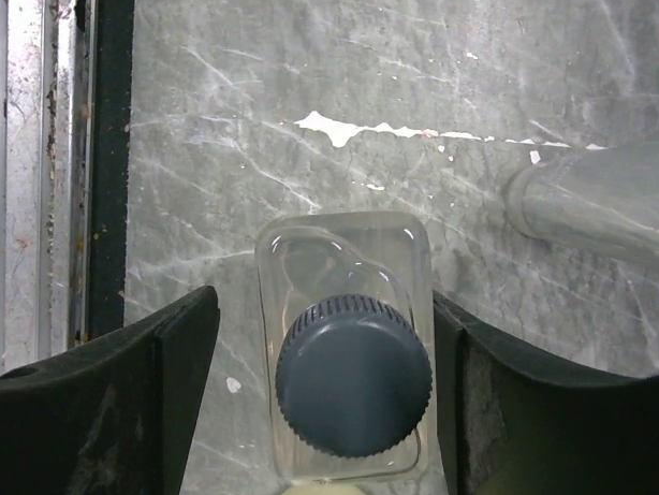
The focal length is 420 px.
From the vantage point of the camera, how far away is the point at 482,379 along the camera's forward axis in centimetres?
8.4

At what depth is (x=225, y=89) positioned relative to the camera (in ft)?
0.847

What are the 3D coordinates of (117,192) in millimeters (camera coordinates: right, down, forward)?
(-138, -36, 275)

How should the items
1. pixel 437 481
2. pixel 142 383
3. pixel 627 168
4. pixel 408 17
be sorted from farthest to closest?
pixel 437 481 > pixel 408 17 > pixel 627 168 > pixel 142 383

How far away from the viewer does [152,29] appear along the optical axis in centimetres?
25.4

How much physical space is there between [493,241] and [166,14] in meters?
0.246

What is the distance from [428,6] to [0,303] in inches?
12.90

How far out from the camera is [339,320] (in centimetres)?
9.1

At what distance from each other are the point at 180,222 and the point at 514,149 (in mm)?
216

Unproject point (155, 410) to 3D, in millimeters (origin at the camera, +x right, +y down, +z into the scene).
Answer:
(-41, 39, 100)

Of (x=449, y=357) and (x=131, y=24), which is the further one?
(x=131, y=24)

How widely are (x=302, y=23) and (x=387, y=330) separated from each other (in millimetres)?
227

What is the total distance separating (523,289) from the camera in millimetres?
274

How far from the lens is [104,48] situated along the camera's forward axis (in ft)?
0.859

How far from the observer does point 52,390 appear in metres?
0.064

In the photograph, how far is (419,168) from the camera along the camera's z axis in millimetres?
265

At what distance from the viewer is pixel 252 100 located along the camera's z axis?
0.259 metres

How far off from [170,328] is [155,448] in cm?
2.8

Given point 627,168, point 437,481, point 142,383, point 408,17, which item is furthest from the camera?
point 437,481

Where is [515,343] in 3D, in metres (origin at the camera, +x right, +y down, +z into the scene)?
(0.041, 0.021, 0.092)

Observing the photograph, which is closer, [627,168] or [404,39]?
[627,168]

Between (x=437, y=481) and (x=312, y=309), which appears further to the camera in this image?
(x=437, y=481)

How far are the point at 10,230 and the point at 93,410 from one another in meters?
0.251
